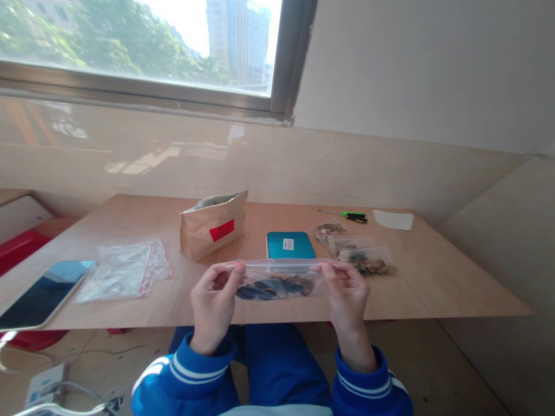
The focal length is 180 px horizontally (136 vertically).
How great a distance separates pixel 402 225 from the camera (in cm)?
70.1

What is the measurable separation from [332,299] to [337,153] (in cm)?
55.8

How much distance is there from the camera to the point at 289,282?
0.904ft

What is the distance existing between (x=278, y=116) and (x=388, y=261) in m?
0.64

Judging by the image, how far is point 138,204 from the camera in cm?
67.3

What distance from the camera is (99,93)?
1.561ft

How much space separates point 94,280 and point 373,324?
42.72 inches

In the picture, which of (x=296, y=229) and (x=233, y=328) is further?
(x=296, y=229)

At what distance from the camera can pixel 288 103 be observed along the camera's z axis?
1.660ft

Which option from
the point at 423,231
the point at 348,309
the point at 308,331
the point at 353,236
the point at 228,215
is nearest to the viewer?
the point at 348,309

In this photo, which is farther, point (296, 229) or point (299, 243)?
point (296, 229)

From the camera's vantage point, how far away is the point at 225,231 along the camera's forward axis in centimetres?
46.9

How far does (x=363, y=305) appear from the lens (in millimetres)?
253

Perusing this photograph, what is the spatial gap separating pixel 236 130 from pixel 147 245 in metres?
1.08

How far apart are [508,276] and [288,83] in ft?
4.72

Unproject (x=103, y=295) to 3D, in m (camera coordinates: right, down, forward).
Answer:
(-0.349, 0.234, 0.374)

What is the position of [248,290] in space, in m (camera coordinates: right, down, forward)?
(-0.043, 0.166, 0.278)

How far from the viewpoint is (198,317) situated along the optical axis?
230 millimetres

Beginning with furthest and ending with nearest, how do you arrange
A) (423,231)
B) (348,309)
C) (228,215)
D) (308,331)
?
(423,231), (308,331), (228,215), (348,309)

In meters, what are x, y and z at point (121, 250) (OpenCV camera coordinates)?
(-0.388, 0.141, 0.466)

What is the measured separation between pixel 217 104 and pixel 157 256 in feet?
1.82

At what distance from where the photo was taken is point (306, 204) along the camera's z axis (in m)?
0.78
